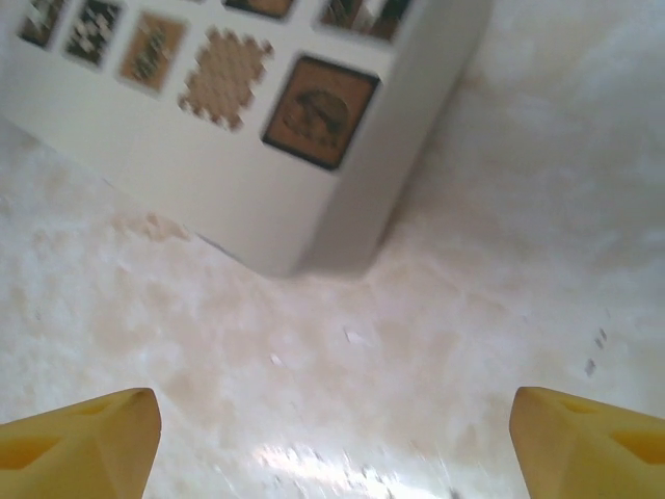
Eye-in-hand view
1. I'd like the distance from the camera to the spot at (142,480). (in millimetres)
86mm
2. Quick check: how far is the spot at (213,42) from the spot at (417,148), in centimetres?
10.7cm
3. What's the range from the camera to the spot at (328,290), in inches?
9.4in
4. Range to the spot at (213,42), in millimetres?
181mm
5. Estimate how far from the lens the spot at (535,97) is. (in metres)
0.206m
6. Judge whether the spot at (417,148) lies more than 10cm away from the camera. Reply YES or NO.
YES
